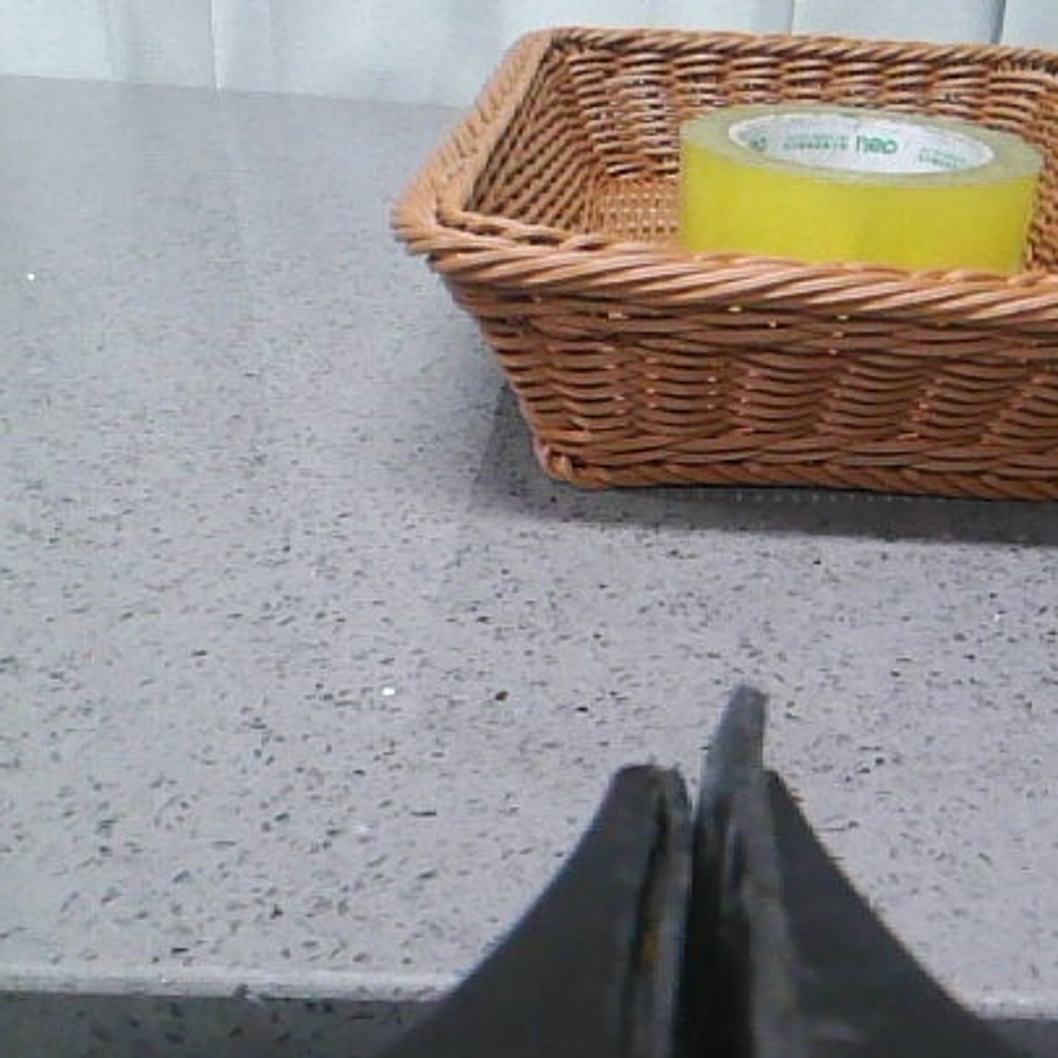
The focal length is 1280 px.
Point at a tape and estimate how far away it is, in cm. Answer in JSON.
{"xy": [779, 181], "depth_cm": 35.8}
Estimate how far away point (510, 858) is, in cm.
20.5
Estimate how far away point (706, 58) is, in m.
0.552
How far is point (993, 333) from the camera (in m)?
0.272
